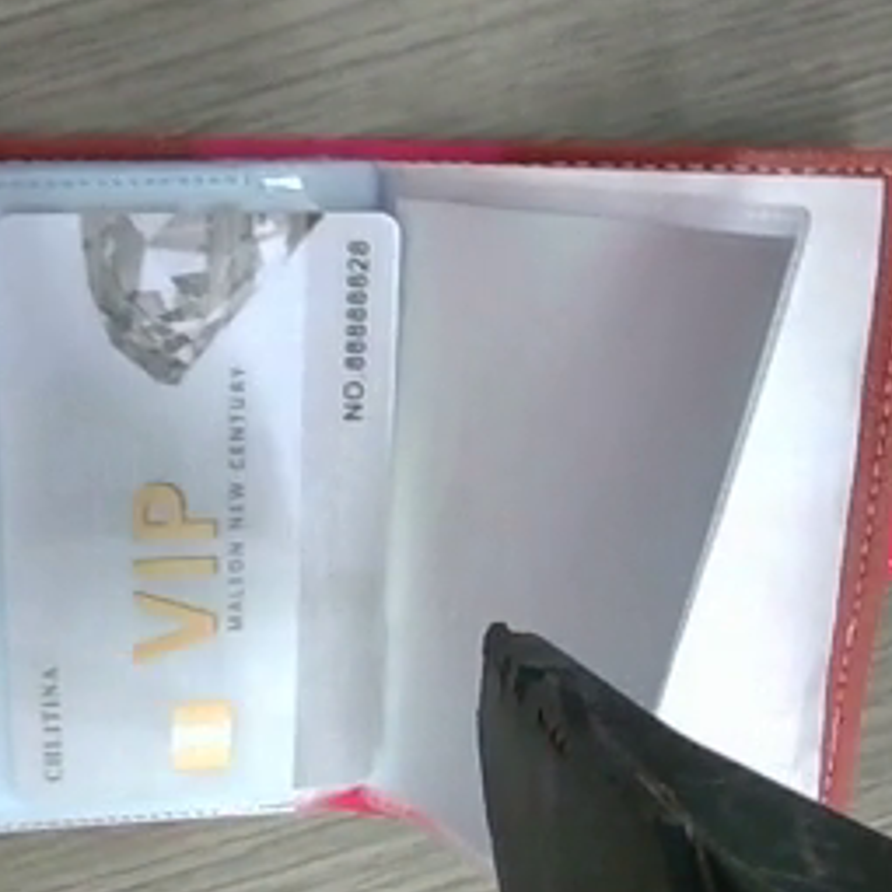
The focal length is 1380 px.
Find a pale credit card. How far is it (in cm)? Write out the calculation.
Pixel: (194, 362)
Edge pixels: (194, 211), (194, 806)
Size in the image = 806 - 211 = 595 px
True size ≈ 8.7 cm
Depth = focal length · true size / size in the image = 1380 · 8.7 / 595 = 20.2 cm
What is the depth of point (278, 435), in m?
0.190
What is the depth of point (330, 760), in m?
0.210
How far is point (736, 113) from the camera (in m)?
0.198
